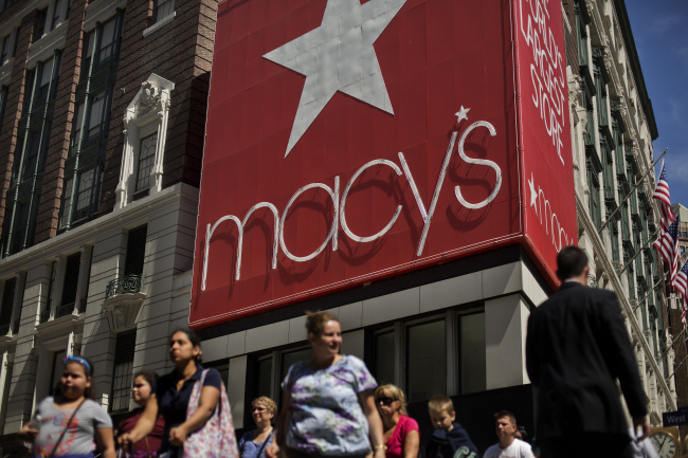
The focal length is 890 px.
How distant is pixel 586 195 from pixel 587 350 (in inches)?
1174

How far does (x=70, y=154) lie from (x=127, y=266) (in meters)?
8.35

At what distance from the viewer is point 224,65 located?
30734 mm

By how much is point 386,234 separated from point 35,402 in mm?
17946

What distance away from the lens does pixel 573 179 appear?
2911 cm

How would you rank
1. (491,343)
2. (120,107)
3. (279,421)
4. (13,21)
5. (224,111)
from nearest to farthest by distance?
(279,421), (491,343), (224,111), (120,107), (13,21)

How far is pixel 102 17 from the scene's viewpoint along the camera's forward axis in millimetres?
39312

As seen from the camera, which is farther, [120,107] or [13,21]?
[13,21]

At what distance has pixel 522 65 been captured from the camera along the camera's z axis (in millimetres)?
23156

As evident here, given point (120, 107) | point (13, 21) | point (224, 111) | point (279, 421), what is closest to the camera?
point (279, 421)

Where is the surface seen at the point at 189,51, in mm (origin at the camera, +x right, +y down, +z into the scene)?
(-5726, -6611, 33031)

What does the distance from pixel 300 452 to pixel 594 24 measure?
41957mm

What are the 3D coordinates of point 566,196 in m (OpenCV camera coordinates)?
(6.91, -1.02, 27.55)

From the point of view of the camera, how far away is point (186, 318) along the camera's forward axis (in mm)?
28531

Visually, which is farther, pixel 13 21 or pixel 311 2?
pixel 13 21

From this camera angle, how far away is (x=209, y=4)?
111 ft

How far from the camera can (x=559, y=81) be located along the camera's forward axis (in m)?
29.3

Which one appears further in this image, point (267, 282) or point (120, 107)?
point (120, 107)

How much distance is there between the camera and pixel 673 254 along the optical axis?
35219 mm

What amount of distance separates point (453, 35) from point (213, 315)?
433 inches

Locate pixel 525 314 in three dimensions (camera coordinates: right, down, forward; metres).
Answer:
(4.23, 2.00, 20.69)

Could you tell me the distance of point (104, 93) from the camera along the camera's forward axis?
123 ft

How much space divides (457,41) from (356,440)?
60.7 feet
